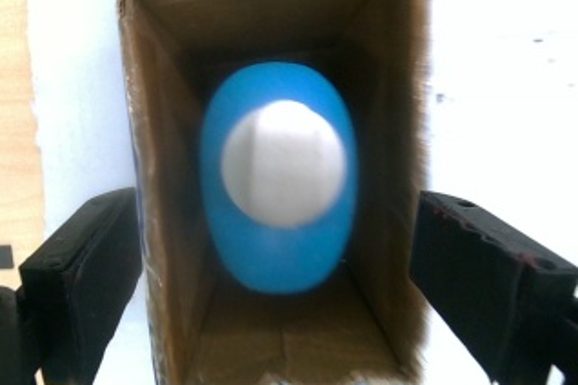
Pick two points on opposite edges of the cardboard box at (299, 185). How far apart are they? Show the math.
True size ~ 9.3 cm
Endpoints: (139, 185), (420, 185)
Size in the image = 420 - 139 = 281 px
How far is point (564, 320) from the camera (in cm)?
6.4
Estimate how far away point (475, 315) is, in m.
0.075
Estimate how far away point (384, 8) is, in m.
0.147
